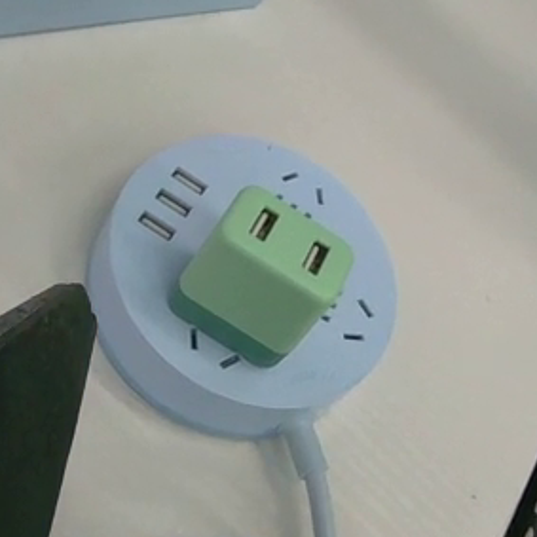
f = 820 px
Which of the green plug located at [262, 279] or the socket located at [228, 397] would be the wrong answer to 'which is smaller in real life?'
the socket
Answer false or true: the green plug would be the shorter one if set beside the socket.
true
